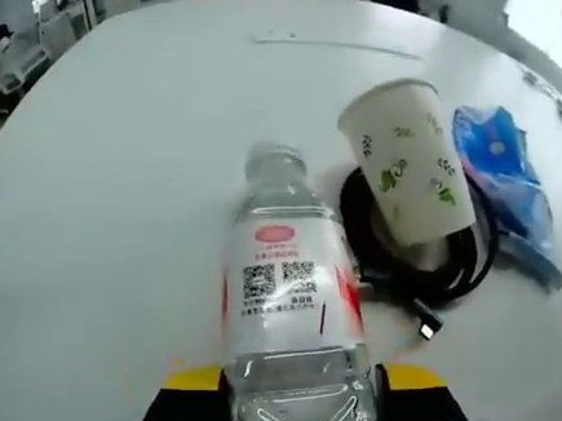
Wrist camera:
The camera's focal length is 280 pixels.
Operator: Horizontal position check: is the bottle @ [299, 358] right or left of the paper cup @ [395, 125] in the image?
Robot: left
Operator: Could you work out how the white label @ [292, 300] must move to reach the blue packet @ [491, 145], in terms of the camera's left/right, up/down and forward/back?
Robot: 190mm right / 118mm up / 109mm forward
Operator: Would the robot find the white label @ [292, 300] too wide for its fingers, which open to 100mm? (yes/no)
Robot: no
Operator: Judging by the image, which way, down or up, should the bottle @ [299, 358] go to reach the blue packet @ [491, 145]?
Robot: up
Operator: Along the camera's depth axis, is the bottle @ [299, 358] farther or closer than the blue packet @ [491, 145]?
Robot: closer
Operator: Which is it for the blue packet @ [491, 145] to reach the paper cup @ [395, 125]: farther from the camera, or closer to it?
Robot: closer
